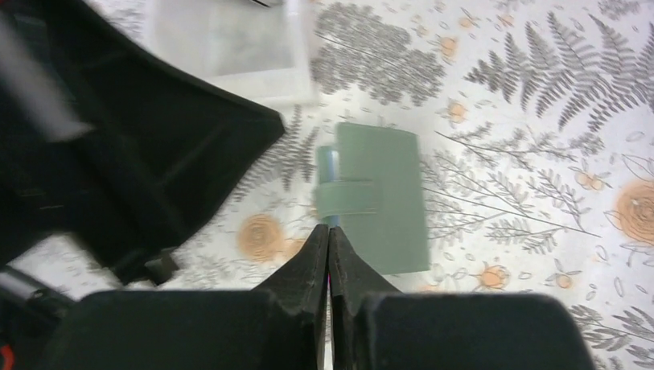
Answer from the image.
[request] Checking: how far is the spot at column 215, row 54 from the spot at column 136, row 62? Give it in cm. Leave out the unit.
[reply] 24.4
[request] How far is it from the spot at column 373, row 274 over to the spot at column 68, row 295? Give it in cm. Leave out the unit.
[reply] 33.7
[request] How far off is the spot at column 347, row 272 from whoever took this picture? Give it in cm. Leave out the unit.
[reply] 9.1
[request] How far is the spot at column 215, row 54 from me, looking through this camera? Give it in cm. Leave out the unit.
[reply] 33.3
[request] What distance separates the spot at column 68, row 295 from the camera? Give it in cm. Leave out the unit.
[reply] 31.0
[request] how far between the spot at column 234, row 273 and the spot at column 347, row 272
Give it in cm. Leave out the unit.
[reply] 21.7
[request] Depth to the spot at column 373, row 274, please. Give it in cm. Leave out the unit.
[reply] 9.1
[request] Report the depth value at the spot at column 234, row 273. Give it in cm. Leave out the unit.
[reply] 28.6
